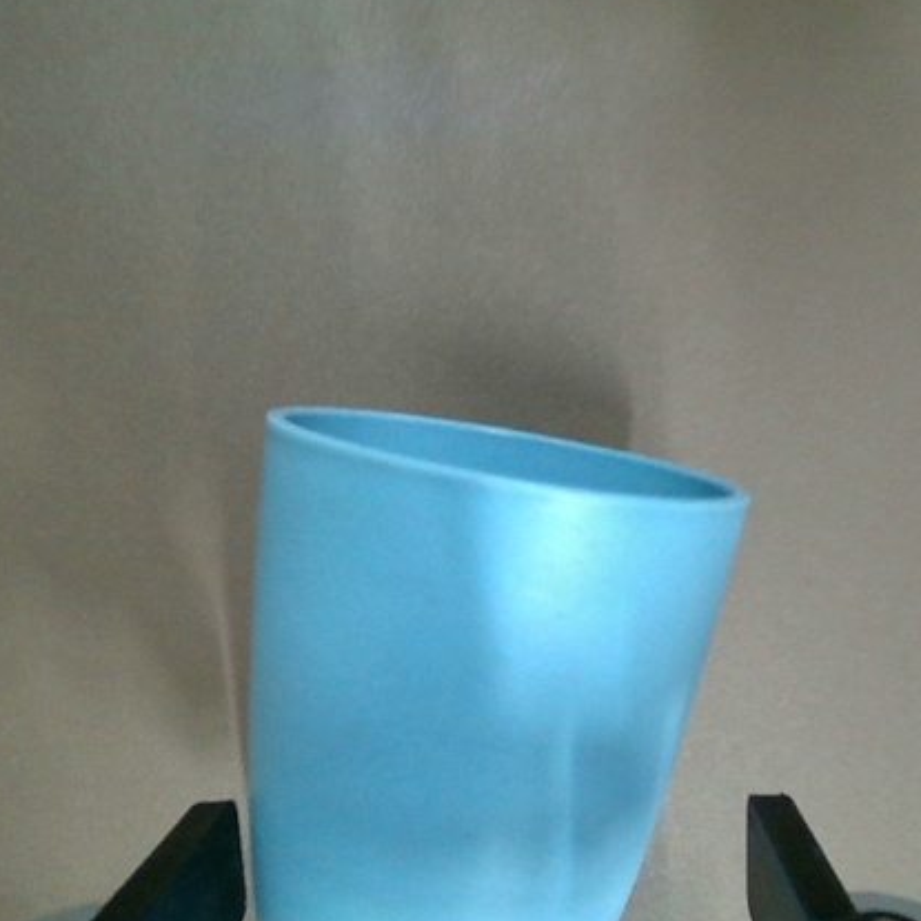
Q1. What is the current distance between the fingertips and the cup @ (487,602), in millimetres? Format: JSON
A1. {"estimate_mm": 71}

